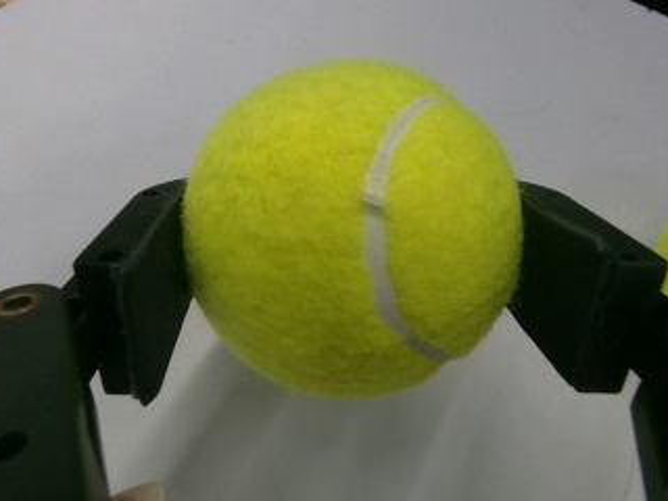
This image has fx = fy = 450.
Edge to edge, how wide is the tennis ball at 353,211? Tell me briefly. The real width of the tennis ball at 353,211 is roughly 6.5 centimeters.
